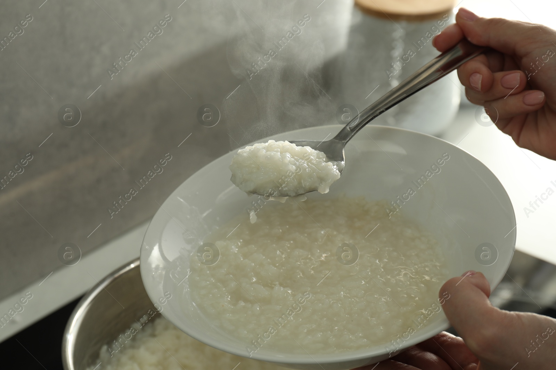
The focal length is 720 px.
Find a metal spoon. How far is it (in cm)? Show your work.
Pixel: (396, 97)
Edge pixels: (259, 194), (474, 44)
Apparent size = sqrt((474 - 259)^2 + (194 - 44)^2) = 262 px
True size: about 16.5 cm
Distance from the camera = focal length * true size / apparent size = 720 * 16.5 / 262 = 45.3 cm
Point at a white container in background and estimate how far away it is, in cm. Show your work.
Pixel: (394, 64)
Edge pixels: (352, 14), (447, 125)
Apparent size = sqrt((447 - 352)^2 + (125 - 14)^2) = 146 px
True size: about 11.9 cm
Distance from the camera = focal length * true size / apparent size = 720 * 11.9 / 146 = 58.7 cm
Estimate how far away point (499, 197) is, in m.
0.402
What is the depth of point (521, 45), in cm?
46.5
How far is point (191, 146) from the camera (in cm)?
62.1
